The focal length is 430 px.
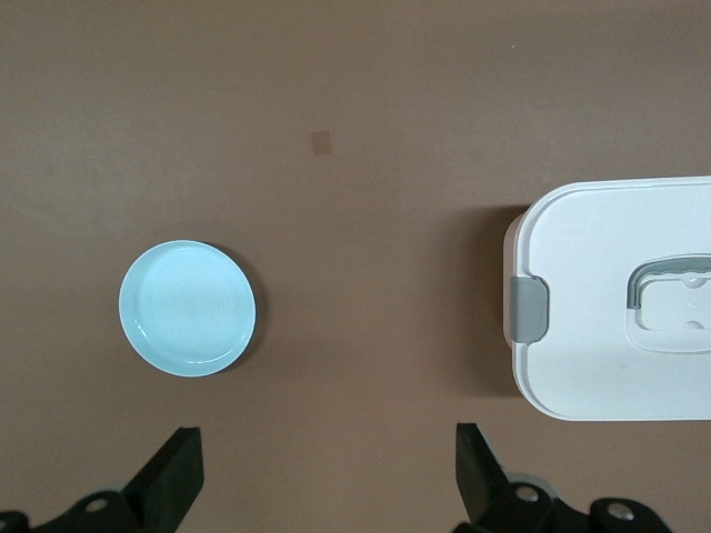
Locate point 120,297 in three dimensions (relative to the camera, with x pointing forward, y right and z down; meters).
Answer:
(0.570, -0.317, 0.034)

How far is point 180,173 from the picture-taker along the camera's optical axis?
1.848 ft

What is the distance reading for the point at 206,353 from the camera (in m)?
0.587

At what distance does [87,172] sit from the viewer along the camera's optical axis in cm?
56.9

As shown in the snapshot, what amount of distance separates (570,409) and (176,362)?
1.603 ft

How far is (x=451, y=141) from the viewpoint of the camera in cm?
54.3

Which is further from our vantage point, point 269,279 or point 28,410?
point 28,410

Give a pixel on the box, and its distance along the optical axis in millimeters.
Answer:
(621, 300), 407 millimeters

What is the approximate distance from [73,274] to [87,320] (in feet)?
0.215

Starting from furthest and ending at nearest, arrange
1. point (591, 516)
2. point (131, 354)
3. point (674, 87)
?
point (131, 354) → point (674, 87) → point (591, 516)

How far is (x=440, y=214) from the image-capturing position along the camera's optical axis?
0.555 meters

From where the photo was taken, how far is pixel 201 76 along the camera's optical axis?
54.6 centimetres

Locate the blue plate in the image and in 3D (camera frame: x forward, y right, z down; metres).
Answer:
(187, 309), at (0.583, -0.233, 0.051)

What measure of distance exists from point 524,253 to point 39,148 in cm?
62.2

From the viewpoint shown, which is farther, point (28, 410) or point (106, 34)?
point (28, 410)

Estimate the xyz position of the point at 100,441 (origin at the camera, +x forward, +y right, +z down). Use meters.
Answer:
(0.619, -0.375, 0.247)

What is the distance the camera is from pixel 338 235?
22.23 inches

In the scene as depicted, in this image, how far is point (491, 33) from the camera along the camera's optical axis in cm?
52.4

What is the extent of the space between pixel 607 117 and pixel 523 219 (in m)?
0.240
